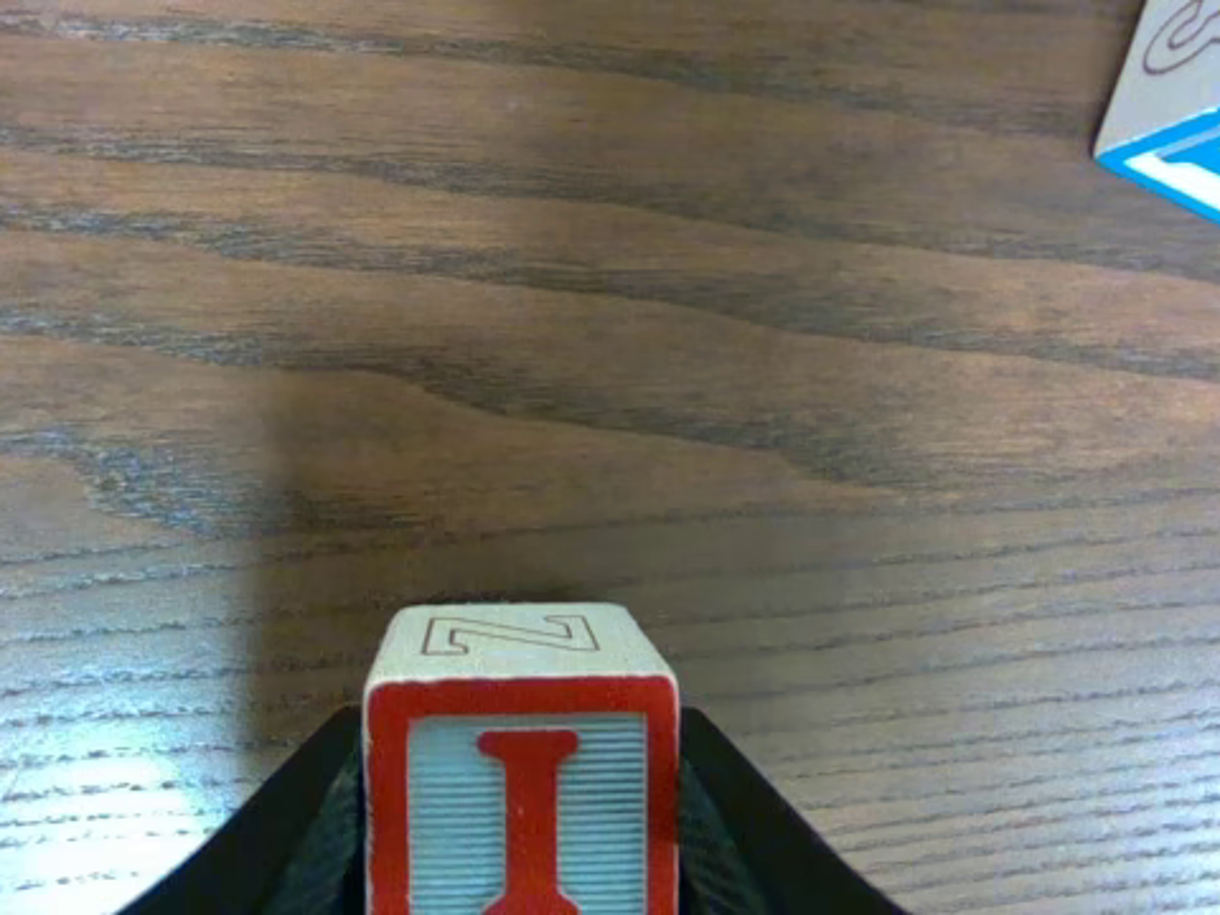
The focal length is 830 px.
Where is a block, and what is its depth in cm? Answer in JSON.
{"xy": [519, 690], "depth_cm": 7.8}
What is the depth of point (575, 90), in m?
0.109
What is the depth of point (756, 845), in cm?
6.3
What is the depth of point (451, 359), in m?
0.108
